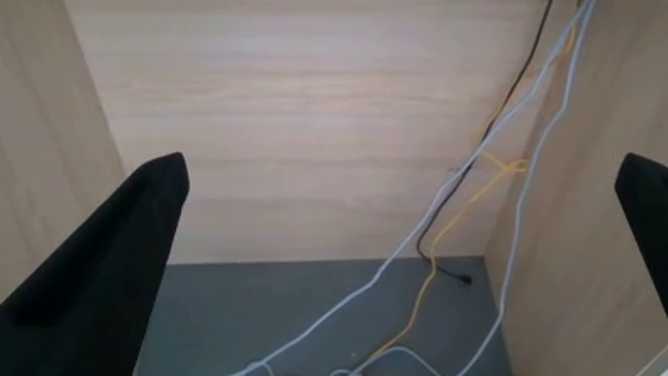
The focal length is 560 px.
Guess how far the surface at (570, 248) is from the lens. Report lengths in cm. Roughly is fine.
90 cm.
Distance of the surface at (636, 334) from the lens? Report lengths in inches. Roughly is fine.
28 in.
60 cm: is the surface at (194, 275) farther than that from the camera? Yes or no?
Yes.
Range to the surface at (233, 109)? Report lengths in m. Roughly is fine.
0.98 m.
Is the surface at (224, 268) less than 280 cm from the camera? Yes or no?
Yes.
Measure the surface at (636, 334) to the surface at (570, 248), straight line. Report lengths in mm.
203 mm.
